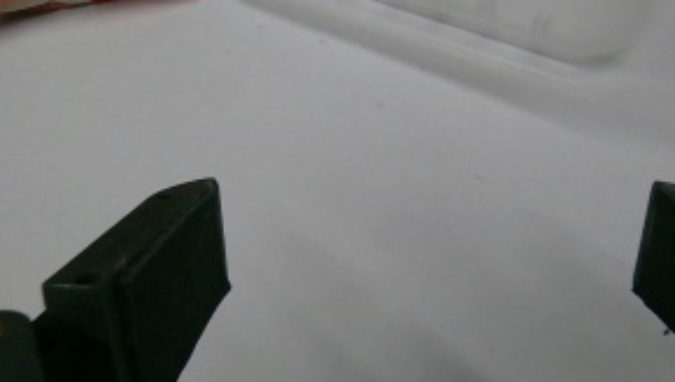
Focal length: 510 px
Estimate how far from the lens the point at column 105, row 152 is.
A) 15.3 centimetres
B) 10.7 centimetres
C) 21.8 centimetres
C) 21.8 centimetres
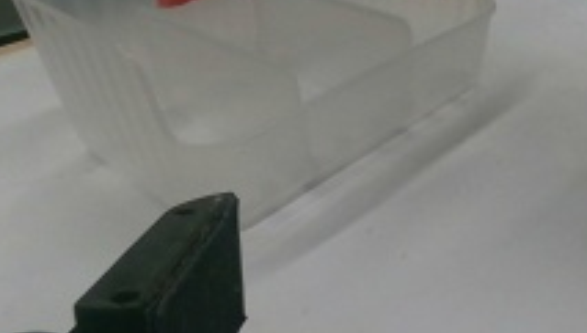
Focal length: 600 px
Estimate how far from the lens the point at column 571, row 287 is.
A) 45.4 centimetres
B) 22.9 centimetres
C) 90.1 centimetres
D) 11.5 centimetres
B) 22.9 centimetres
